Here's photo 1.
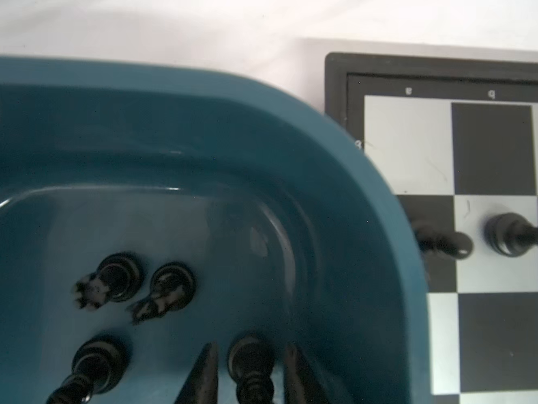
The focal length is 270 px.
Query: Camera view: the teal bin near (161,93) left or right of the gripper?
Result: From what I can see, left.
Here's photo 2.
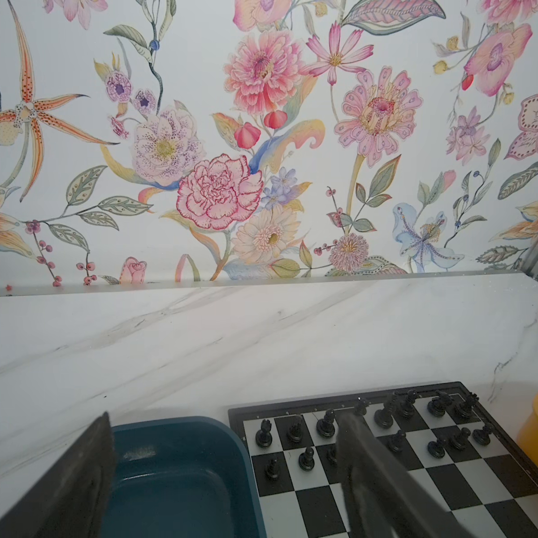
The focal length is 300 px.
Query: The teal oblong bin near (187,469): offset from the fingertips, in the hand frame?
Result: Estimate: 3.8 cm to the left, 23.2 cm down and 12.8 cm forward.
